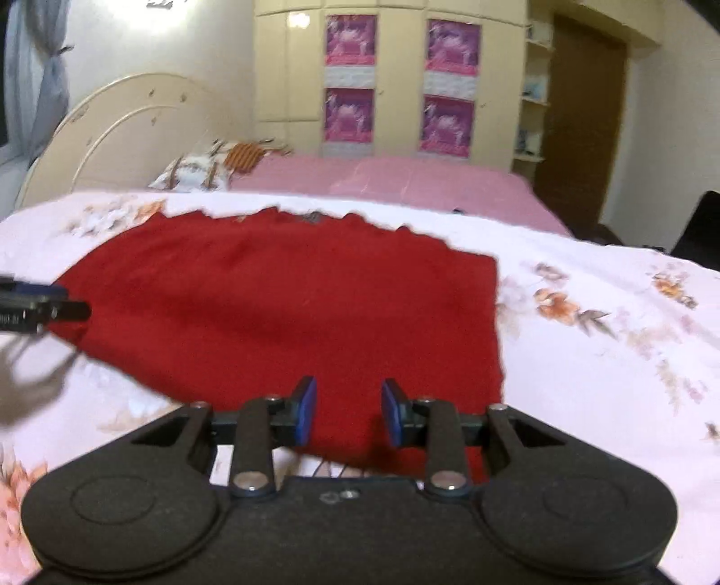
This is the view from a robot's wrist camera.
> The brown door seen at x=581, y=131 or the cream headboard seen at x=117, y=131, farther from camera?
The brown door
> depth from camera for the pink bed seen at x=396, y=185
No need to be exact.
4 ft
> Which is the more distant of the point at x=355, y=96 and the point at x=115, y=254?
The point at x=355, y=96
> Less than 4 ft between the lens and the point at x=611, y=169? (Y/N)
N
> depth of the point at x=223, y=138
No need to be exact.
7 ft
> I'd like the distance from the camera to the point at x=625, y=219. No need to be exact.
8 ft
